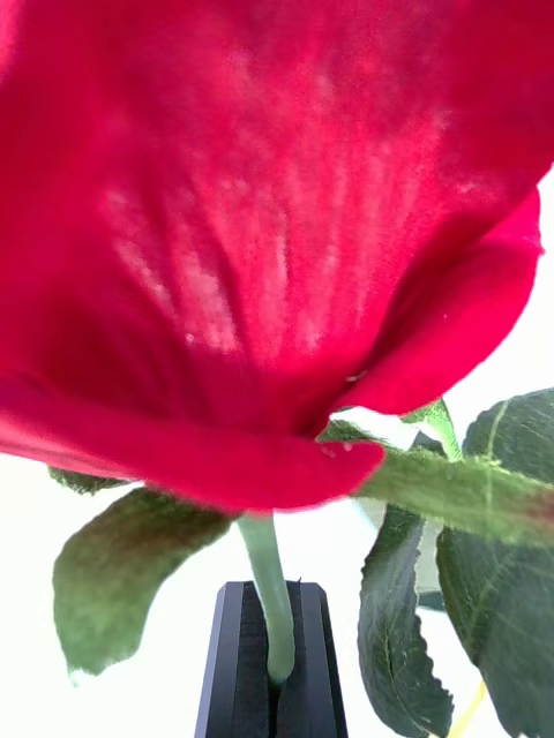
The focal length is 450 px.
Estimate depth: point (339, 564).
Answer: 25.8 cm
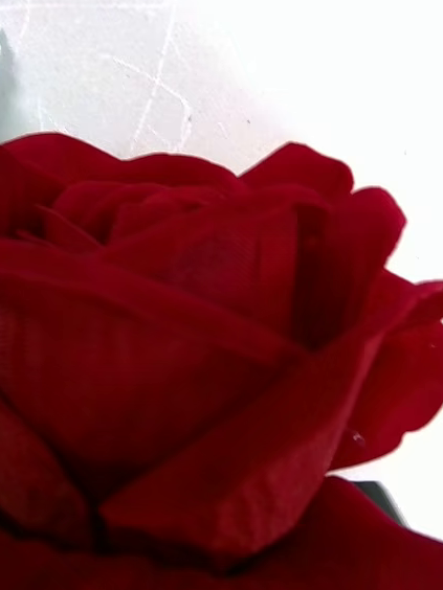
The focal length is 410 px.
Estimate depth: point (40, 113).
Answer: 9.3 cm
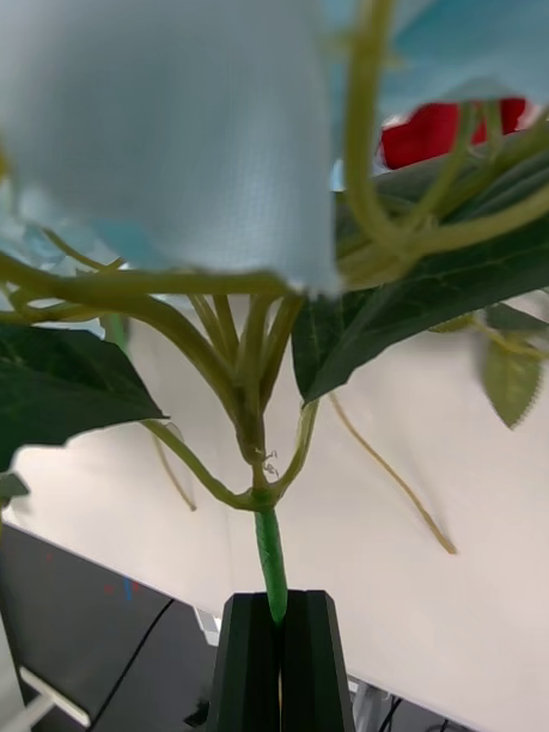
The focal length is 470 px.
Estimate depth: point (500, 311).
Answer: 26.1 cm
